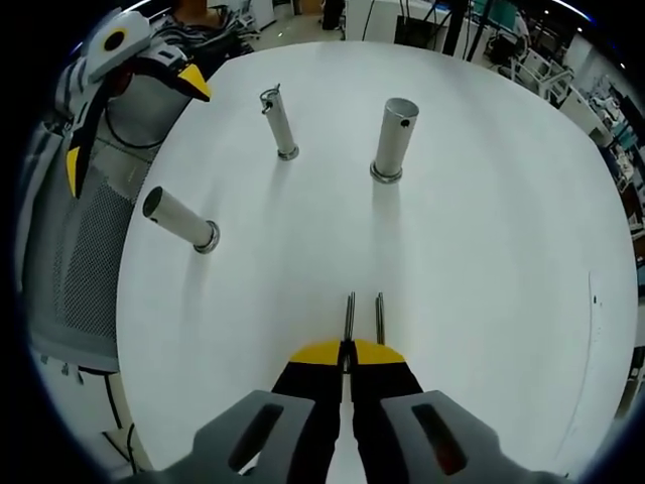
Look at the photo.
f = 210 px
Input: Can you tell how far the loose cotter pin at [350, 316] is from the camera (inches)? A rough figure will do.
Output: It's 5 inches away.
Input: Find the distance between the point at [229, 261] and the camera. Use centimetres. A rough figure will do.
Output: I'd estimate 14 centimetres.
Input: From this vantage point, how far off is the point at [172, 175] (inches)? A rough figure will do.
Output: It's about 7 inches away.
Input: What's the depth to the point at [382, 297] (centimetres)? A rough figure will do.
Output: Somewhere near 13 centimetres.
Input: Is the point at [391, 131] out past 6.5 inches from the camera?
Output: No
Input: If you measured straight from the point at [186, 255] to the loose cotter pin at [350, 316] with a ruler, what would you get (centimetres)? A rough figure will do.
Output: Roughly 14 centimetres in a straight line.
